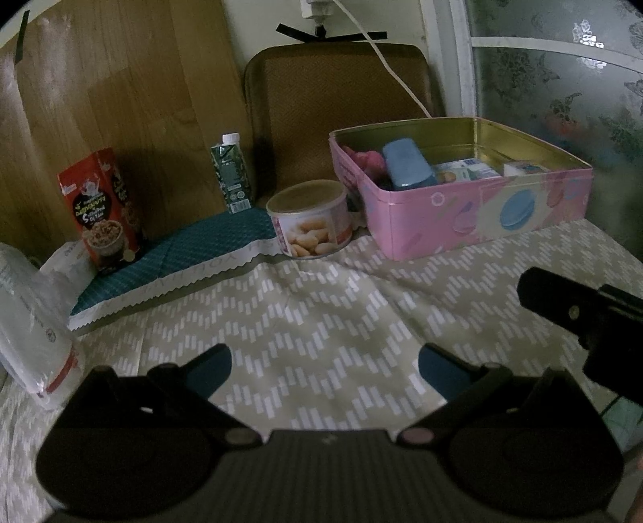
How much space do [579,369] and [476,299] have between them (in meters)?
0.101

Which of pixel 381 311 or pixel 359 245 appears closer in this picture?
pixel 381 311

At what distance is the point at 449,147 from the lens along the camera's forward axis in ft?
1.621

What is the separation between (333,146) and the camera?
404 millimetres

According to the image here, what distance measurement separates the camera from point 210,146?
1.469ft

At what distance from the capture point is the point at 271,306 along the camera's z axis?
249 mm

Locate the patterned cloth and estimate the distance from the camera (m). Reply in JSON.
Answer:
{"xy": [321, 317], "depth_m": 0.229}

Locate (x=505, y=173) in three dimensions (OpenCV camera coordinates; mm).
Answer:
(246, -141, 350)

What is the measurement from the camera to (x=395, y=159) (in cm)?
34.7

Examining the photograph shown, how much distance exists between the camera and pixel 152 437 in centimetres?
5.0

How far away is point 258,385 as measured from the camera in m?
0.191

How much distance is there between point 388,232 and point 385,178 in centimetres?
13.3

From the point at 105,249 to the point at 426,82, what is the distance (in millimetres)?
629

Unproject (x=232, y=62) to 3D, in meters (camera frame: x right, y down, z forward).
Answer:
(-0.159, -0.346, 0.380)

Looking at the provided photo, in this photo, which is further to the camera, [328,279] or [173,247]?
[173,247]

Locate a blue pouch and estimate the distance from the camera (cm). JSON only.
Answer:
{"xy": [406, 169], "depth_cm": 32.0}

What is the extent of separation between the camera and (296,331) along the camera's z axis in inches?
8.81

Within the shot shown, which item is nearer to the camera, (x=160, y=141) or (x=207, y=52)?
(x=207, y=52)

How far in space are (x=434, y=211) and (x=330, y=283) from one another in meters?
0.109
